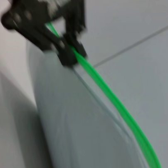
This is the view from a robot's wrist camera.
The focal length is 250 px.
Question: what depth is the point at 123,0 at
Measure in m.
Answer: 0.614m.

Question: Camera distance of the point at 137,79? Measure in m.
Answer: 0.517m.

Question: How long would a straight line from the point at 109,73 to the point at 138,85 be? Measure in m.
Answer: 0.070m.

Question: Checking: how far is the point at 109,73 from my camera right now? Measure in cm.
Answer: 54.4cm.

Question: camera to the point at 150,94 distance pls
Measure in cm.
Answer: 49.6cm.

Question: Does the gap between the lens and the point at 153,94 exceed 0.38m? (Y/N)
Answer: Y.

